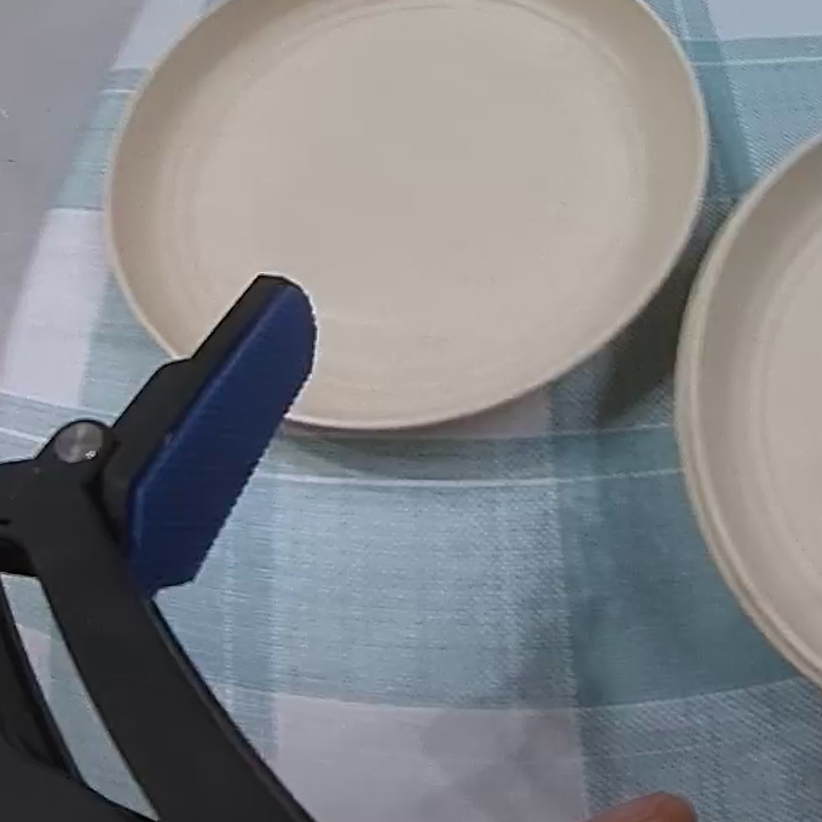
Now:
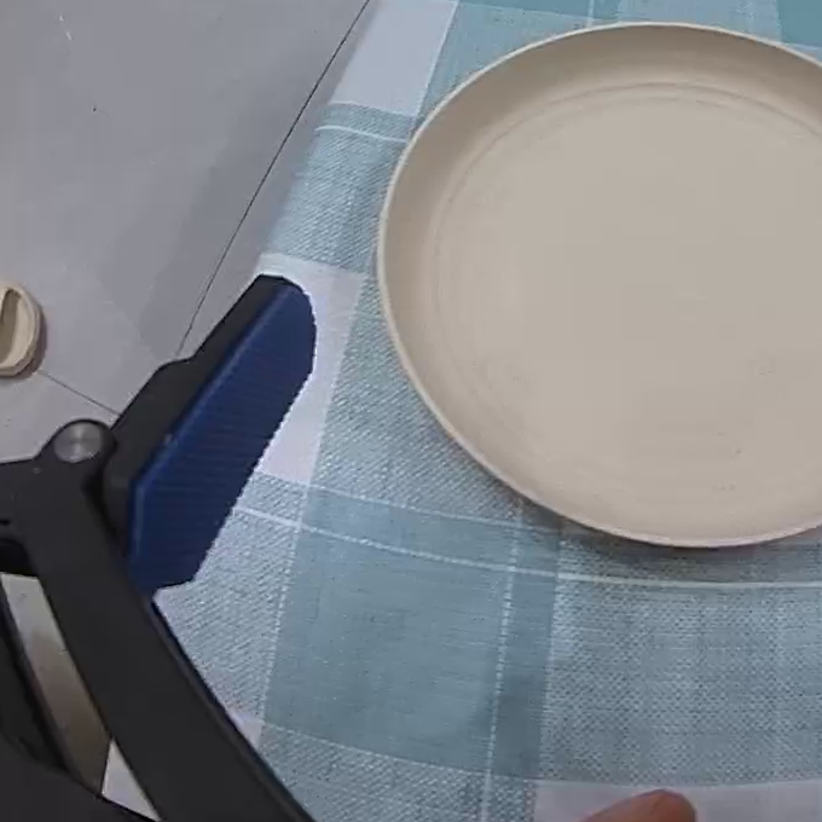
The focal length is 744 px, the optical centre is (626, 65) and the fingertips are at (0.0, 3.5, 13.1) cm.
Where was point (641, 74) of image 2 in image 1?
out of view
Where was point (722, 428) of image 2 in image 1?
[432, 314]
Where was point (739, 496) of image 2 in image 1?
[445, 372]
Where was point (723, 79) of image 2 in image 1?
out of view
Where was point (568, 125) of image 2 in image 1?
[299, 51]
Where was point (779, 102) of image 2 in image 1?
out of view
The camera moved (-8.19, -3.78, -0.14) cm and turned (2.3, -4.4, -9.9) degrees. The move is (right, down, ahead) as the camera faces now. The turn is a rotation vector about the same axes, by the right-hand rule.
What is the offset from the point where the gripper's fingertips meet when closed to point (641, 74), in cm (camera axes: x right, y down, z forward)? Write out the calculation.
Same point in image 1: out of view, so can't triangulate
Depth by eye ≈ 29.3 cm
Right of the camera = (x - centre x) × depth / focal length = (641 - 626) × 29.3 / 744 = 0.6 cm
Down from the camera = (y - centre y) × depth / focal length = (74 - 65) × 29.3 / 744 = 0.4 cm
From the fingertips = (right, down, depth) - fingertips = (0.6, 0.4, 29.3) - (0.0, 3.5, 13.1) = (0.6, -3.1, 16.2) cm
Between the fingers? no
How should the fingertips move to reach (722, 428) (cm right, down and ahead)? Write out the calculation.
Same point in image 1: (432, 314)
Lens distortion: too large to triangulate
Depth by eye ≈ 20.5 cm
Right of the camera ≈ 2.9 cm
Down from the camera ≈ 11.0 cm
From the fingertips = (right, down, depth) - fingertips = (2.9, 11.0, 20.5) - (0.0, 3.5, 13.1) = (2.9, 7.5, 7.4) cm
Between the fingers? no
